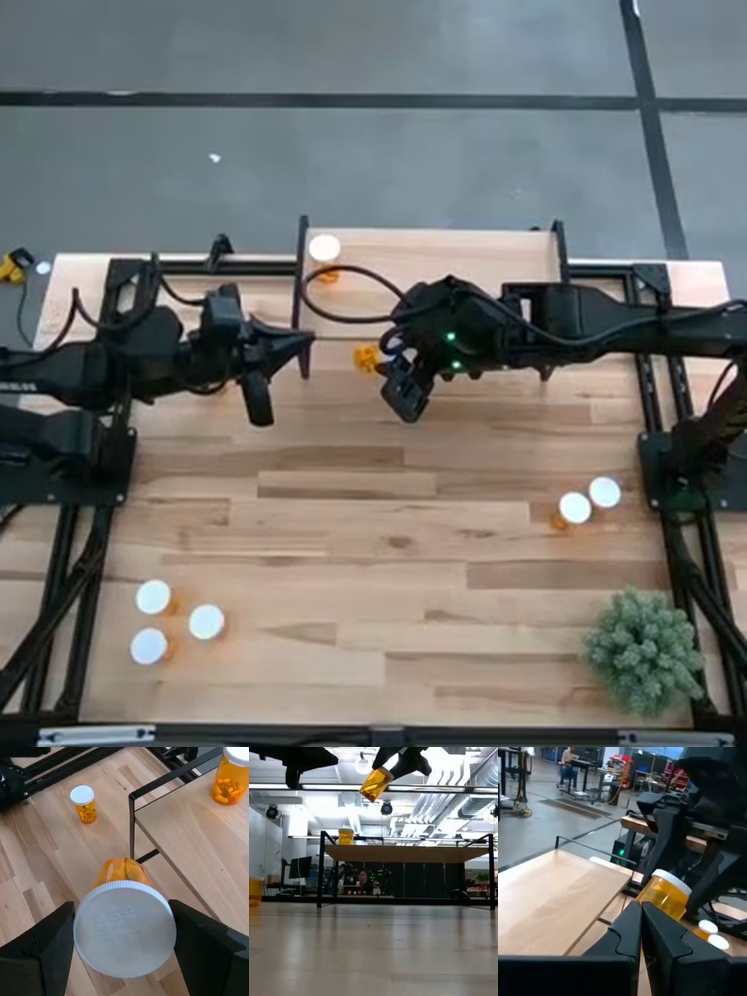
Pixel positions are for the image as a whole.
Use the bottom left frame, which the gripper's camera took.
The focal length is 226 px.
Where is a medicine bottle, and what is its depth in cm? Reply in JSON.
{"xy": [126, 928], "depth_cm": 9.3}
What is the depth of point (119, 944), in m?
0.094
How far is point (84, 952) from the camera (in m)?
0.094
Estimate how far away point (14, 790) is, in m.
0.500
